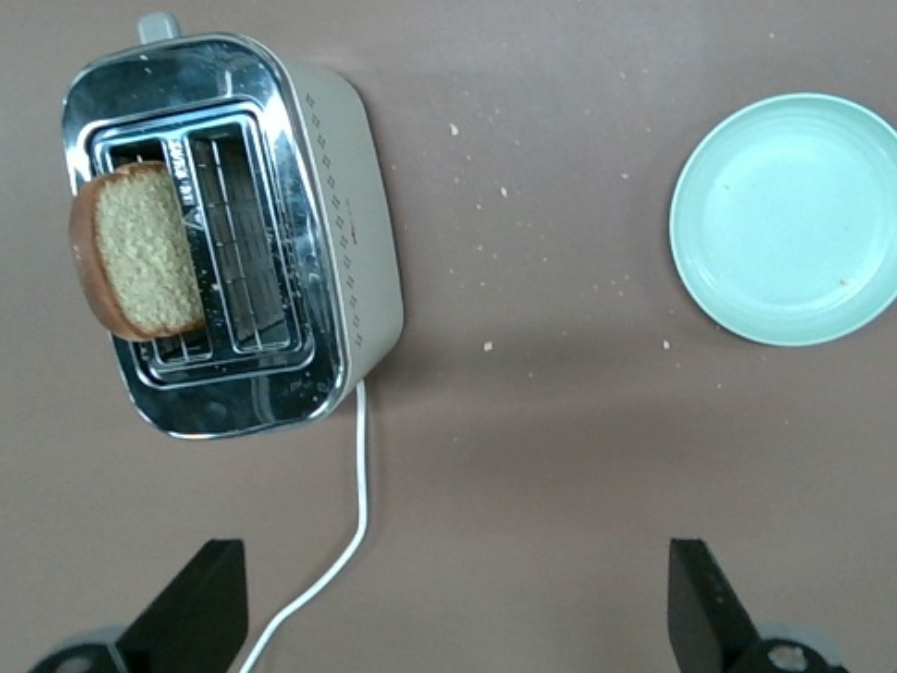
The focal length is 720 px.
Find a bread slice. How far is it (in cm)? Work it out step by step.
Location: (126, 233)
Edge pixels: (113, 172), (151, 338)
Span in pixels = sqrt((151 - 113)^2 + (338 - 172)^2) = 170 px
Physical span: about 10.0 cm
Depth = focal length * physical span / span in pixels = 720 * 10.0 / 170 = 42.4 cm
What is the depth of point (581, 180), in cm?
59.1
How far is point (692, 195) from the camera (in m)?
0.575
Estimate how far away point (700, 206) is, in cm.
57.9
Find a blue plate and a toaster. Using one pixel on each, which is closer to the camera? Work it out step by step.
Blue plate: pixel (798, 224), depth: about 57.7 cm
Toaster: pixel (267, 150), depth: about 42.7 cm
Comparison: 42.7 < 57.7
Answer: toaster
